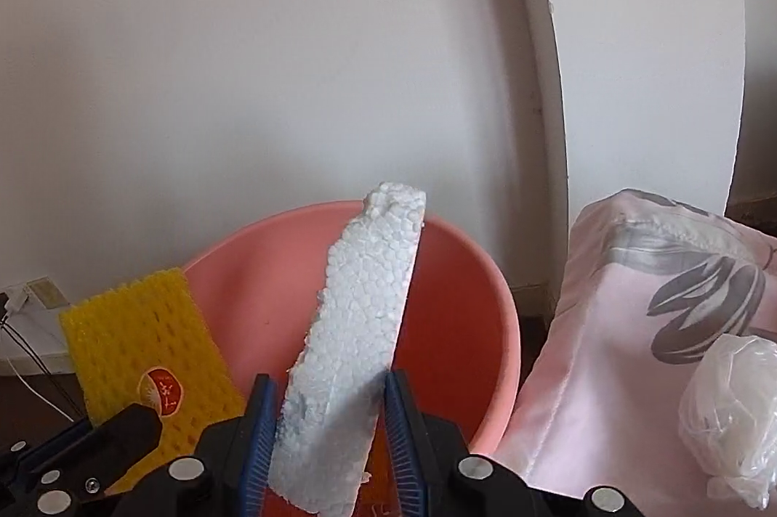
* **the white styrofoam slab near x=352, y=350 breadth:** 25 mm
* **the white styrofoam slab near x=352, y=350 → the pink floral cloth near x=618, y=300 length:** 153 mm
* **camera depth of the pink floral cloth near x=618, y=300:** 190 mm
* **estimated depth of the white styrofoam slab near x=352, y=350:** 123 mm
